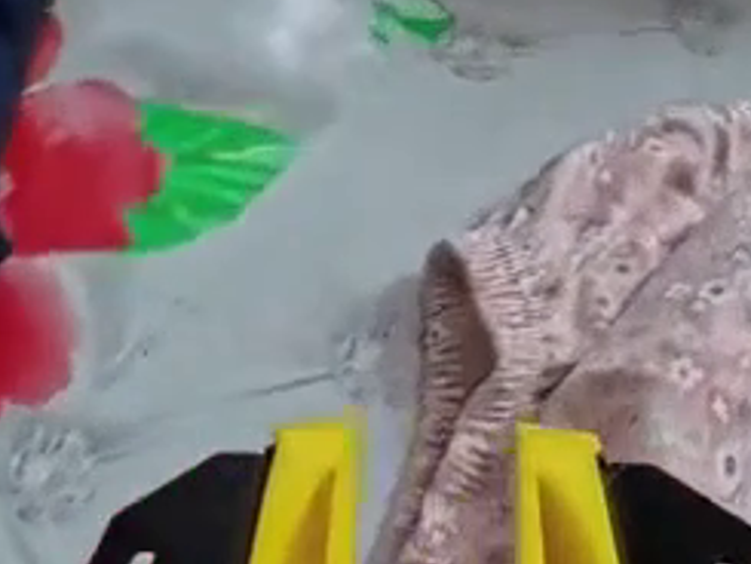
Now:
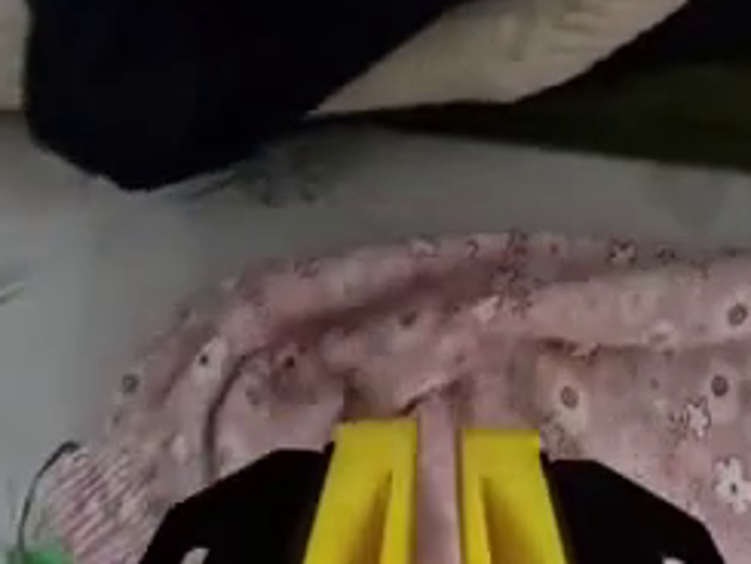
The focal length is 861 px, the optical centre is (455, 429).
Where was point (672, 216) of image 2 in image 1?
out of view
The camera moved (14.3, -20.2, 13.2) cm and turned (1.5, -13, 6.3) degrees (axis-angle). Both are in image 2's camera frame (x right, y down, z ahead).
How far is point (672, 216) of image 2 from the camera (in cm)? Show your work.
In image 1: out of view, so can't triangulate
Depth ≈ 23.3 cm
